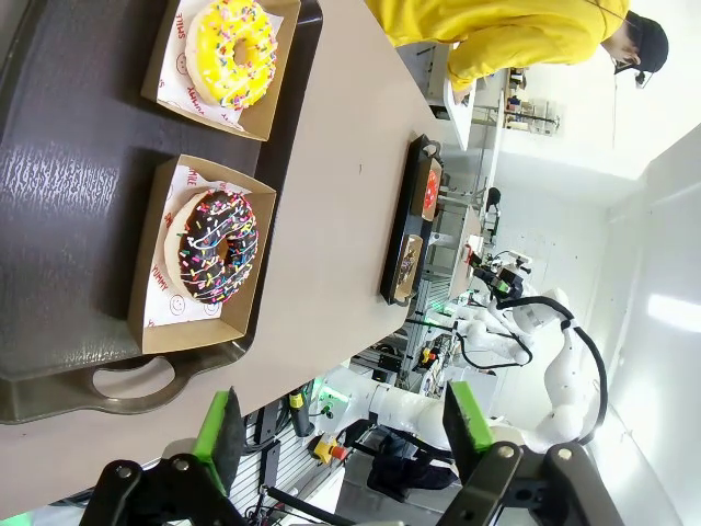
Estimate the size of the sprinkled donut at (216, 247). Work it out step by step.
Actual size ≈ 8.9 cm
Edges: (202, 303), (219, 191)
Size in pixels = sqrt((219 - 202)^2 + (303 - 191)^2) = 113 px
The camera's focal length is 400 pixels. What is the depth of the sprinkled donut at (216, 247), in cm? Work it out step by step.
Distance = focal length * actual size / size in pixels = 400 * 8.9 / 113 = 31.5 cm
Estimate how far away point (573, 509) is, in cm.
7.3
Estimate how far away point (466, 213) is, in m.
2.431
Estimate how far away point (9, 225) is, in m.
0.169
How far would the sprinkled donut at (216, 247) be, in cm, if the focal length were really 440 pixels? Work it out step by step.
Distance = focal length * actual size / size in pixels = 440 * 8.9 / 113 = 34.7 cm
